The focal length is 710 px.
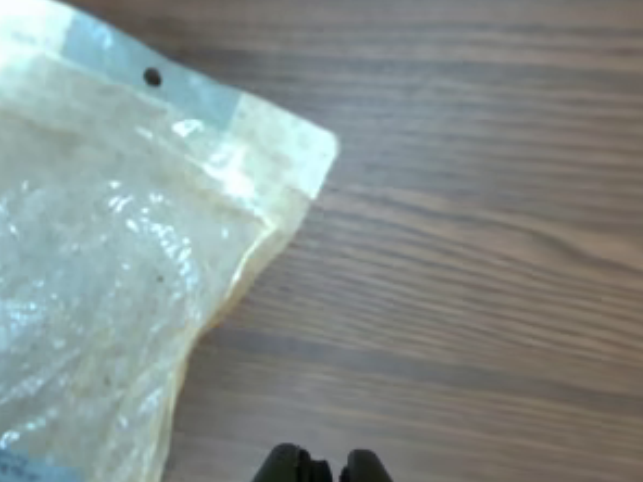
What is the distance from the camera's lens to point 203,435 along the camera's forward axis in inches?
12.15

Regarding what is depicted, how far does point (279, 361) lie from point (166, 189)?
9.3 centimetres

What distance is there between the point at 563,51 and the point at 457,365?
15.1 centimetres

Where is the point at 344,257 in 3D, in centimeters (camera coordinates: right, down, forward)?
(1.0, 0.7, 31.1)

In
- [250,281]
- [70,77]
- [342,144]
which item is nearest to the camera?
[70,77]

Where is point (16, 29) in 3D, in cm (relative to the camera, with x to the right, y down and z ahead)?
(-11.0, -7.6, 25.3)

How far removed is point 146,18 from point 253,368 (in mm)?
154

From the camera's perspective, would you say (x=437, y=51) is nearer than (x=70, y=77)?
No

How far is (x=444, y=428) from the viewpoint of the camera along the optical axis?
0.325 m

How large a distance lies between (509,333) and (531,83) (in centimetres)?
11.4

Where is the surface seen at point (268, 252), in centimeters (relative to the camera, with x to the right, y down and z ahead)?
(-2.1, 0.5, 28.0)

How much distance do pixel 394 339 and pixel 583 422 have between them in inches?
4.05

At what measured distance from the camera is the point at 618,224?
328 millimetres

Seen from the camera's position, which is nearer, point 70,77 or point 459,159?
point 70,77

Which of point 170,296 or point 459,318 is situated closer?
point 170,296

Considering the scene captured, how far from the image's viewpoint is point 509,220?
320 mm

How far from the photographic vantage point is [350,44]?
0.990ft

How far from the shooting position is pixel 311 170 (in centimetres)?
28.0

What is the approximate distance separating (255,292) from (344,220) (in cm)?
5.0

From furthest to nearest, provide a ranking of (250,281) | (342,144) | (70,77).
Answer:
(342,144)
(250,281)
(70,77)

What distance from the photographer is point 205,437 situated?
30.9cm

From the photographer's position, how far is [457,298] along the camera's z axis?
0.320 m

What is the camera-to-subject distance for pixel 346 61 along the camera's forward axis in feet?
0.992
